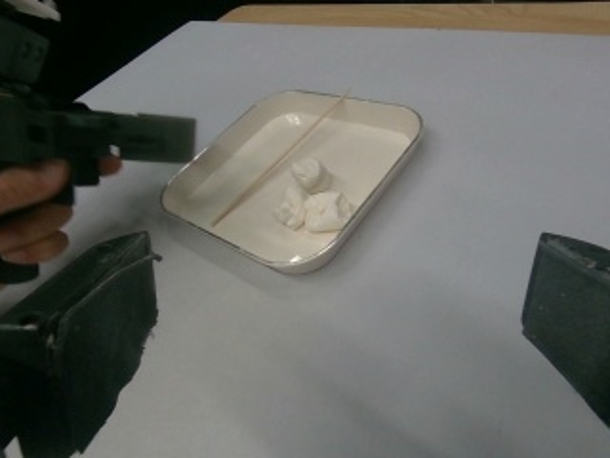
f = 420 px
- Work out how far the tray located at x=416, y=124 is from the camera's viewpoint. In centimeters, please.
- 27.0 centimeters.
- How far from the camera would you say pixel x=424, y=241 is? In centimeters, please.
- I'd say 22.8 centimeters.
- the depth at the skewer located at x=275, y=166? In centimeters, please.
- The skewer located at x=275, y=166 sits about 30.7 centimeters away.
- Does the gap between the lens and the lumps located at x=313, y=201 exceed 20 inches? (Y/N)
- N.
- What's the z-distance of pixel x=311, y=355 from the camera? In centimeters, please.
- The depth is 20.1 centimeters.
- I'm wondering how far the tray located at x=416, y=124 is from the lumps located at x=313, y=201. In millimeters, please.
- Around 86 millimeters, point to point.
